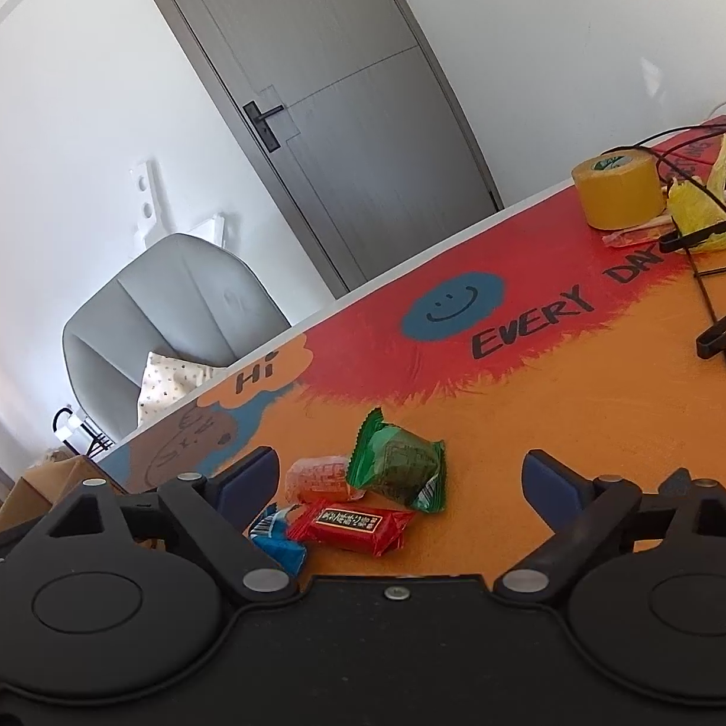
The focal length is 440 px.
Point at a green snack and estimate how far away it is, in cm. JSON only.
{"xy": [392, 463], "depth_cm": 20.6}
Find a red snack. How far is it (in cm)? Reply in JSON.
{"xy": [349, 527], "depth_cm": 20.7}
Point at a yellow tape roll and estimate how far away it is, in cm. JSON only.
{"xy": [619, 185], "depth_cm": 30.9}
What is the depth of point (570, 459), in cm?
20.2
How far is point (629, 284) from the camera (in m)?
0.277
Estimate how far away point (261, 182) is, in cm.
164.6
